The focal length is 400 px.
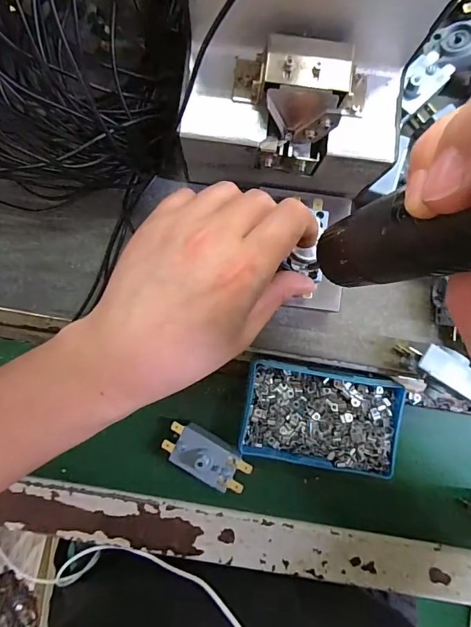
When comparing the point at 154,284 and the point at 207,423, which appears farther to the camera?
the point at 207,423

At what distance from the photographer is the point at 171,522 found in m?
0.321

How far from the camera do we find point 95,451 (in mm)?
327

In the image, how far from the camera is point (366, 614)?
1.029ft

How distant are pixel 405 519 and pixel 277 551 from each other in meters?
0.103

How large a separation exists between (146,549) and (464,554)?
243mm

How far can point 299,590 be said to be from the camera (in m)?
0.318

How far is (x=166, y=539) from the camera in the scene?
0.320 m

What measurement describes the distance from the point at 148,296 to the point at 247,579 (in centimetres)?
25.1

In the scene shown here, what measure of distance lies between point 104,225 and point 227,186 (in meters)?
0.125

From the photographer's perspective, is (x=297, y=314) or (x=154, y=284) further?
(x=297, y=314)

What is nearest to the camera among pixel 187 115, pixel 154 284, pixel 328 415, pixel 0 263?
pixel 154 284

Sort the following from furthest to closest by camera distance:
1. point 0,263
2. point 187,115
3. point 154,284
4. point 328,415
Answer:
1. point 328,415
2. point 0,263
3. point 187,115
4. point 154,284

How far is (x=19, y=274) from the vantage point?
282 mm

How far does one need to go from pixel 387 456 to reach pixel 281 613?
0.431 feet

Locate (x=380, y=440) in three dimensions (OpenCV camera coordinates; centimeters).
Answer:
(10.6, 9.1, 30.6)

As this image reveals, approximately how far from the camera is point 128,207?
26.9 cm

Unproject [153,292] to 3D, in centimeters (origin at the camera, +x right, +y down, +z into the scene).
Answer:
(-4.0, -1.1, 18.9)

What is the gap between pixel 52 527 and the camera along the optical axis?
31.6cm

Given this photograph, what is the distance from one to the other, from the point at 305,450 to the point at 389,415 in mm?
68

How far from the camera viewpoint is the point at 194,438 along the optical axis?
0.992ft

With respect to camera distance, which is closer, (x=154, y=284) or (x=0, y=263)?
(x=154, y=284)

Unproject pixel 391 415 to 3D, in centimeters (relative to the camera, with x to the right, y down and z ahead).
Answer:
(11.5, 7.4, 30.6)
